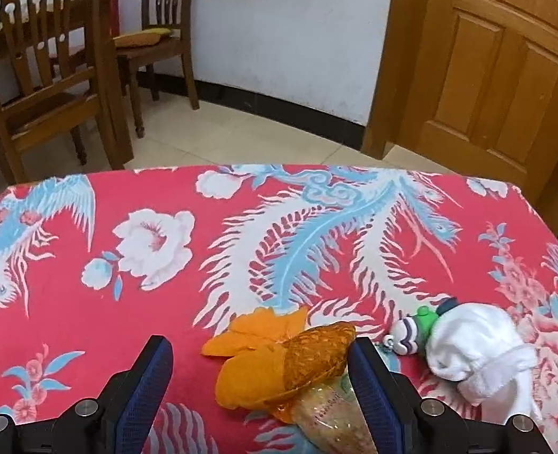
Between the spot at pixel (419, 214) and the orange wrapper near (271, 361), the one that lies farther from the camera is the spot at pixel (419, 214).
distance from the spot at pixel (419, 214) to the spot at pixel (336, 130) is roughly 130 cm
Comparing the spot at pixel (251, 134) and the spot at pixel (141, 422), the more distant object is the spot at pixel (251, 134).
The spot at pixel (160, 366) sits 10 cm from the camera.
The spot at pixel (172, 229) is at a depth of 22 cm.
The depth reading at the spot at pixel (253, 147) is 142 cm.
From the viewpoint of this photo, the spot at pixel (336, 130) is 147 cm away.
